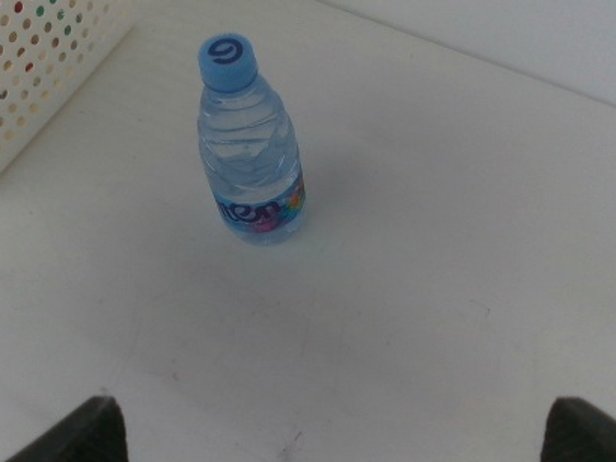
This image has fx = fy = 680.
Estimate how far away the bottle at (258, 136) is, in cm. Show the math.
Physical size ≈ 6.1 cm
Endpoints: (199, 151), (291, 128)
Apparent size = sqrt((291 - 199)^2 + (151 - 128)^2) = 95 px
Distance = focal length * physical size / apparent size = 680 * 6.1 / 95 = 43.7 cm
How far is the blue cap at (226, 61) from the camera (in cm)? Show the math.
Physical size ≈ 3.2 cm
Endpoints: (220, 35), (234, 90)
Apparent size = sqrt((234 - 220)^2 + (90 - 35)^2) = 57 px
Distance = focal length * physical size / apparent size = 680 * 3.2 / 57 = 38.2 cm
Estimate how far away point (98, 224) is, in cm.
53.1
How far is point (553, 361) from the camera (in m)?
0.452
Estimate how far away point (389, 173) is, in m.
0.537
